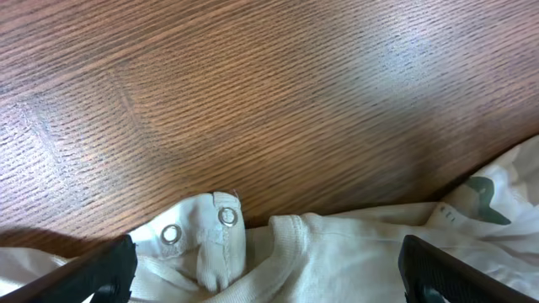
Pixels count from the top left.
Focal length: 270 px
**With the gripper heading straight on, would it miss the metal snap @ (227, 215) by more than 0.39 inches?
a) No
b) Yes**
b

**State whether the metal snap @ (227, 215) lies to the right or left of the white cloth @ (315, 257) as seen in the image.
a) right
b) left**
b

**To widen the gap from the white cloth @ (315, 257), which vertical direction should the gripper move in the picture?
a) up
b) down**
a

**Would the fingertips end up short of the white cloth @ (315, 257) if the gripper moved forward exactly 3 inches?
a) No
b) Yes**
a

